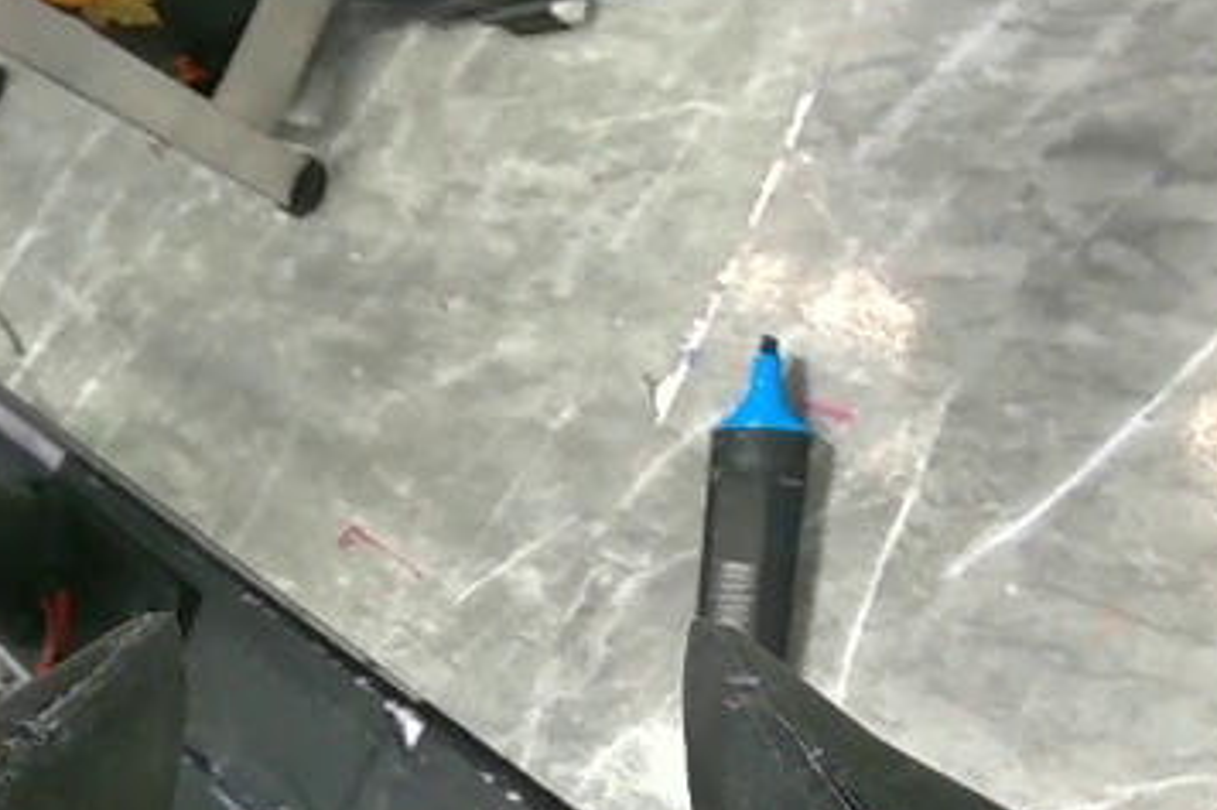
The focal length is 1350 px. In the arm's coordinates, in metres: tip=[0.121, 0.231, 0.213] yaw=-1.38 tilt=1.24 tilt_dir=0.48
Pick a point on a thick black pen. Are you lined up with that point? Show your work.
Thick black pen: pixel (764, 446)
Spot straight below the gripper: (1036, 761)
Offset right in the image: about -0.055 m
Offset up in the image: about 0.081 m
Image right, in the arm's axes = (cos(yaw), sin(yaw)) = (cos(-1.38), sin(-1.38)) = (0.190, -0.982)
Image up, in the arm's axes = (-sin(yaw), cos(yaw)) = (0.982, 0.190)
Move = offset right * image right + offset up * image up = -0.055 * (0.190, -0.982) + 0.081 * (0.982, 0.190) = (0.069, 0.069) m
Goal = tip + move = (0.121, 0.231) + (0.069, 0.069) = (0.190, 0.300) m
Distance to move = sqrt(0.069^2 + 0.069^2) = 0.098 m
Lined up (within 0.02 m)? 0.098 >= 0.02, so no
